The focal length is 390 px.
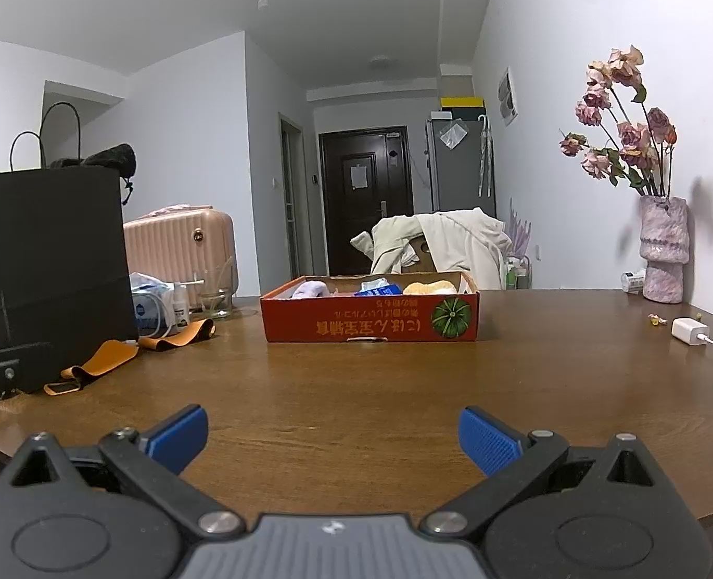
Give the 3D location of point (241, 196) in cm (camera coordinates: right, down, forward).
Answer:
(-92.5, -76.3, 299.5)

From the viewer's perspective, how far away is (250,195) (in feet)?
9.785

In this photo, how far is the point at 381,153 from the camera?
4870 millimetres

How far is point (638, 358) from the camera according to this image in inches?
16.22

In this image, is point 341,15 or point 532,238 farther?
point 341,15

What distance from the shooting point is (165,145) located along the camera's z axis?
9.803ft

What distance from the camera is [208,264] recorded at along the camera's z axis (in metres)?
0.829

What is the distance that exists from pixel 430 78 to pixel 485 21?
6.492ft

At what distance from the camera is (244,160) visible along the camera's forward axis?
2.933 metres

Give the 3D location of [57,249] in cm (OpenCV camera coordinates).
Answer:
(-44.7, -7.0, 45.5)

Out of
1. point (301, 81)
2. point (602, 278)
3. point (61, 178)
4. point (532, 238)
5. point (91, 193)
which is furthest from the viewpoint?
point (301, 81)

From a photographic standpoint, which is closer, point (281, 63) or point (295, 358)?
point (295, 358)

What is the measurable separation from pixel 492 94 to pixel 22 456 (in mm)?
3318

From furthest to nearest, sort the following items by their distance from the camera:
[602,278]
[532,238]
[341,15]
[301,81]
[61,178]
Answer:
[301,81] → [341,15] → [532,238] → [602,278] → [61,178]

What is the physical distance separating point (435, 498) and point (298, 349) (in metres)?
0.360

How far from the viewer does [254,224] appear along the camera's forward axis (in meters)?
3.059

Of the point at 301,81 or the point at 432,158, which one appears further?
the point at 301,81

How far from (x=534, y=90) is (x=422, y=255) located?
1.184 m

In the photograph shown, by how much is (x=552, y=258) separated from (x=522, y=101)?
96.7 cm

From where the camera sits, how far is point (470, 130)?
3035 mm

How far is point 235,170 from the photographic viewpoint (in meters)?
2.957

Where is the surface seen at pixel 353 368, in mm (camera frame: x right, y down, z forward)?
(-4, 97, 471)

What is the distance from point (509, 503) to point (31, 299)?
0.605 meters
